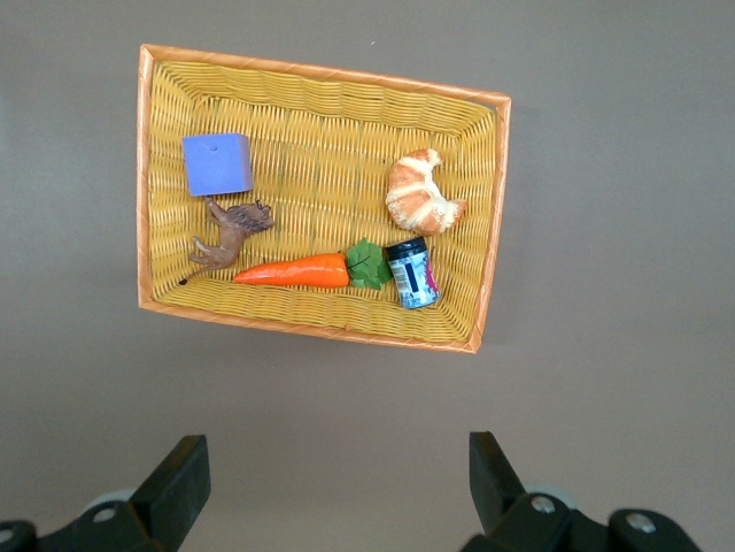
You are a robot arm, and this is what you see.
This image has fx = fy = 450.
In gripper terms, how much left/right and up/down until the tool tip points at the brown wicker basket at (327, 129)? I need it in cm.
3.6 cm left / 19.2 cm up.
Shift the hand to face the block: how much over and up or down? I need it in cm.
15.1 cm left / 15.0 cm up.
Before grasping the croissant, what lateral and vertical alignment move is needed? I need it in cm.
6.9 cm right / 9.6 cm up.
